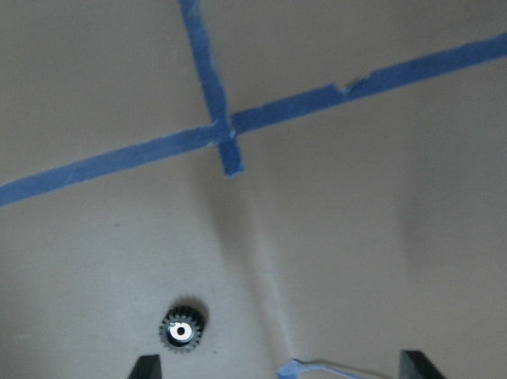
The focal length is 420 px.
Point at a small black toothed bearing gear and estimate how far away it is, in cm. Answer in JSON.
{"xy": [183, 325], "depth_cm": 21.1}
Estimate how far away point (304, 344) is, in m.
0.21
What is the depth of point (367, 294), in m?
0.21
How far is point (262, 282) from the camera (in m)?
0.21
